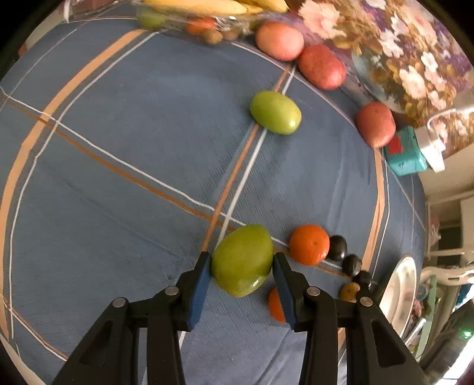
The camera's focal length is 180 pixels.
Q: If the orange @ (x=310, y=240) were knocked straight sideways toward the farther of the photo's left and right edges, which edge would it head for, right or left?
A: left
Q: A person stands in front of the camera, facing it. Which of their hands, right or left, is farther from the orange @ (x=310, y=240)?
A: right
